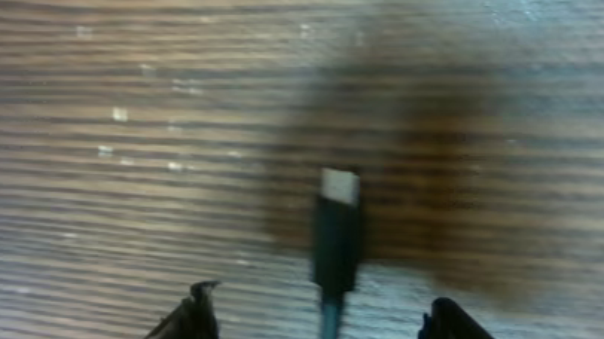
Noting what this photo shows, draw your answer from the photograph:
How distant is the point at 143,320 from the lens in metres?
0.137

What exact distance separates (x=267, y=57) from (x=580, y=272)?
0.086 meters

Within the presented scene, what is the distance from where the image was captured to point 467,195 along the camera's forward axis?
10.8 centimetres

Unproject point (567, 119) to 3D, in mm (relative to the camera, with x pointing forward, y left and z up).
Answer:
(99, -57, 11)

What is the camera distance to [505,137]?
0.103 metres

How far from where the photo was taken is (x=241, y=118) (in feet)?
0.390

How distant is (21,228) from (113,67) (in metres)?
0.055

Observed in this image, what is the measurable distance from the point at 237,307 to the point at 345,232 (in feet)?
0.122

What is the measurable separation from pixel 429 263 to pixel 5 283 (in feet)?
0.399

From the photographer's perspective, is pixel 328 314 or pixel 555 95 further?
pixel 328 314

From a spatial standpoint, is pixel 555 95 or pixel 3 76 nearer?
pixel 555 95

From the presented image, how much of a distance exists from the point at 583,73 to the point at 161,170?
102 mm

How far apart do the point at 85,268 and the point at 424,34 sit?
4.31 inches

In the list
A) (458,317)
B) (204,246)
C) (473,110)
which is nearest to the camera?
(458,317)

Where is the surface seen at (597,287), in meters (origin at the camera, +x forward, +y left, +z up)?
(0.104, -0.065, -0.026)

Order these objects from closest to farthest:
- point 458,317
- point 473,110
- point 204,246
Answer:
1. point 458,317
2. point 473,110
3. point 204,246

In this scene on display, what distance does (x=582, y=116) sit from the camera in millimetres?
98

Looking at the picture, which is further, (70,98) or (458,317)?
(70,98)

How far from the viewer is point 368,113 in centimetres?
11.0

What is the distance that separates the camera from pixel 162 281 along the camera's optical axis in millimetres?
133

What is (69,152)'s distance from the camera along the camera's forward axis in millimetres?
134

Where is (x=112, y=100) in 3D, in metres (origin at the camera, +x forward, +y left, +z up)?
(0.127, 0.049, 0.018)

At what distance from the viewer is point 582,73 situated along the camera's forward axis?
0.097 metres
